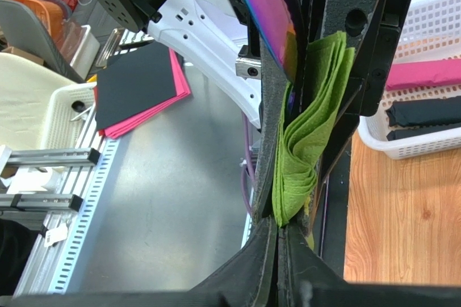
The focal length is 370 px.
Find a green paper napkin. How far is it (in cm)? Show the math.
Location: (330, 57)
Opposite edges: (276, 219), (332, 34)
Size in pixels = sqrt((332 - 276)^2 + (219 - 34)^2) = 193 px
True size: about 6.7 cm
Distance = focal length * true size / size in pixels = 370 * 6.7 / 193 = 12.8 cm
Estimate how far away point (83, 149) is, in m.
0.784
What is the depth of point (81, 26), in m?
2.347
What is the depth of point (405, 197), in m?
0.555
